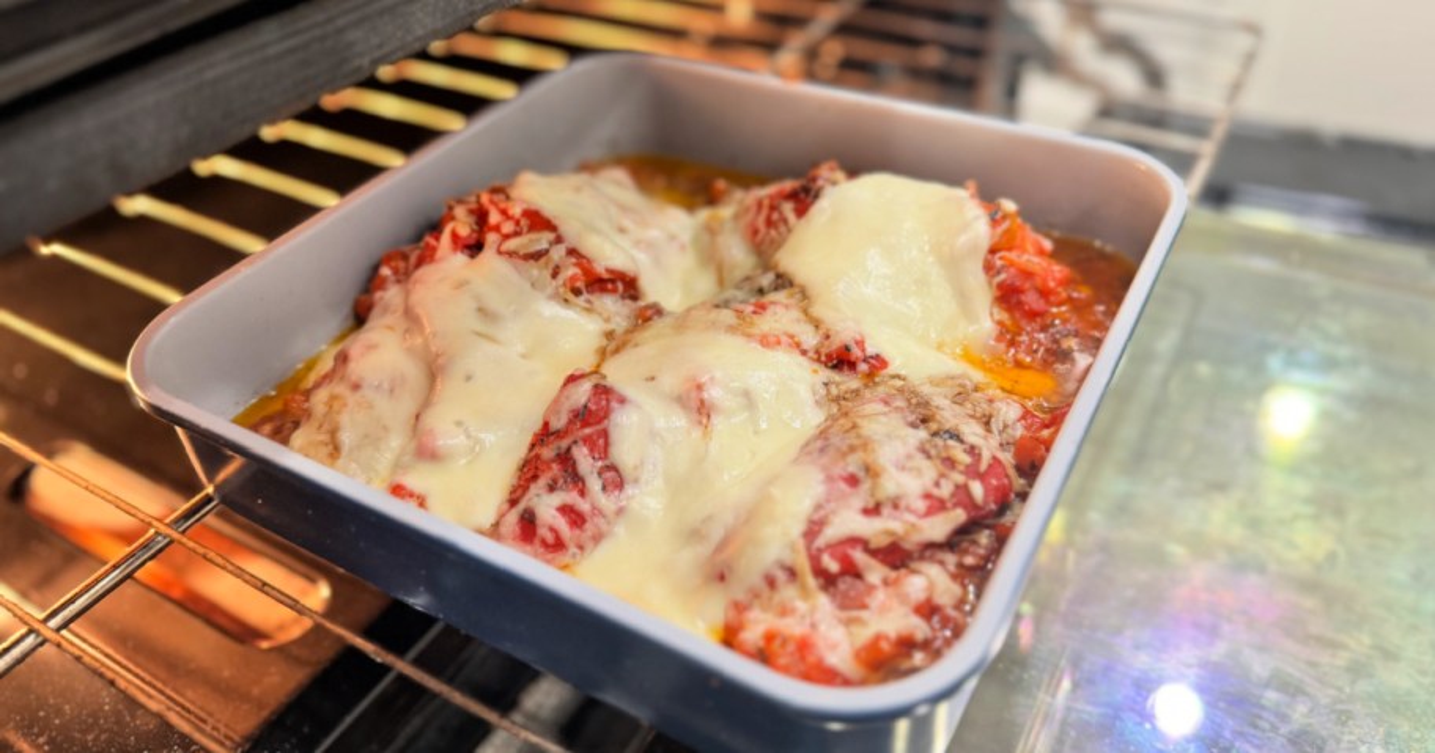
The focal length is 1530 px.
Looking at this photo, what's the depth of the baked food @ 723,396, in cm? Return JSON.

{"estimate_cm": 45.3}

